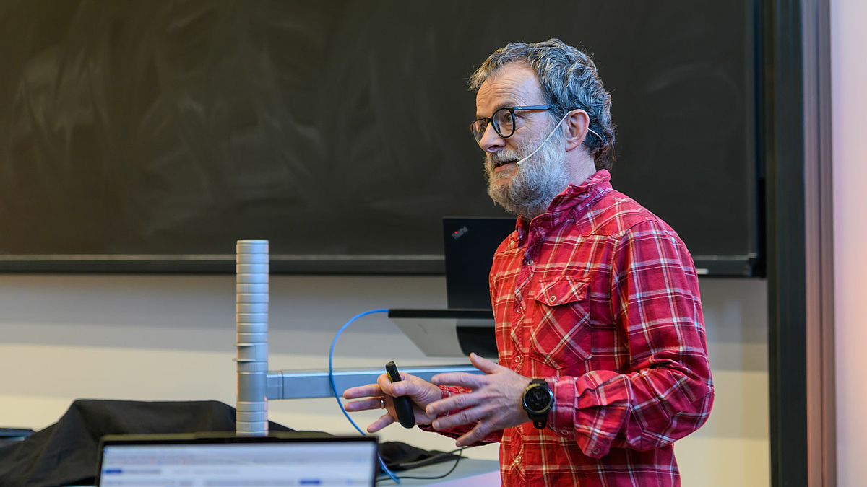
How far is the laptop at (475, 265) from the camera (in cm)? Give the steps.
Edge pixels: (479, 218), (479, 308)
True size ≈ 17.1 cm
Size in the image = 308 − 218 = 90 px
Focal length ≈ 2180 px
Distance = focal length × true size / size in the image = 2180 × 17.1 / 90 = 414.2 cm
